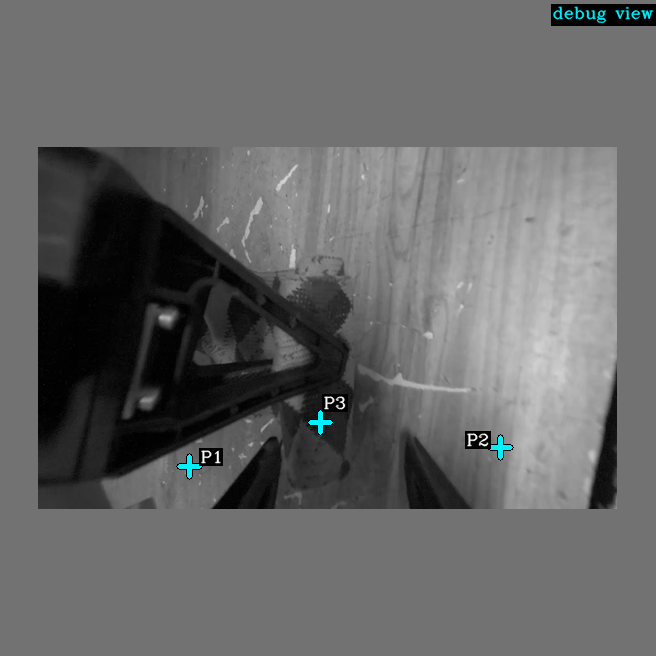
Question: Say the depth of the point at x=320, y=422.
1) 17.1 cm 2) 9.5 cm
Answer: 2

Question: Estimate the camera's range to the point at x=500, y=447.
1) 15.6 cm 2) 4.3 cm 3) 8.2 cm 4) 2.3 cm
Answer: 3

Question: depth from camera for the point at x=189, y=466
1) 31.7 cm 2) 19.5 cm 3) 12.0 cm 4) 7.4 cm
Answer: 2

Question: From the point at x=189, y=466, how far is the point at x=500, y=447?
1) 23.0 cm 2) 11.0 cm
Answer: 1

